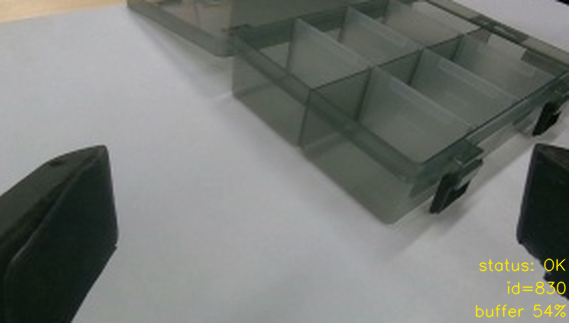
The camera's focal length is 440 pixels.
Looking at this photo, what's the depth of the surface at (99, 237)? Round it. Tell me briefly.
Estimated at 0.09 meters.
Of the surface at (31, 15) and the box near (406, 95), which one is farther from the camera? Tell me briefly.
The surface at (31, 15).
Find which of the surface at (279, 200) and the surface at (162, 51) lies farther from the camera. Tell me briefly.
Farther: the surface at (162, 51)
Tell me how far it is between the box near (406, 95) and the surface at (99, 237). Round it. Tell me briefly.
Estimated: 0.18 meters.
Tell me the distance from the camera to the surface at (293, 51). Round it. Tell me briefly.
0.28 meters from the camera.
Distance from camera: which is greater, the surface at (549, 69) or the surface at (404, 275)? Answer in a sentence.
The surface at (549, 69) is the more distant one.
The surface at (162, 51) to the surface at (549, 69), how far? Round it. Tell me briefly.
Around 0.26 meters, point to point.
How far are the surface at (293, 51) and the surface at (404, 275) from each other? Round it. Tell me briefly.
About 0.15 meters apart.
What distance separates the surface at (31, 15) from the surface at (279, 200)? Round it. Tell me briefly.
Around 0.28 meters, point to point.
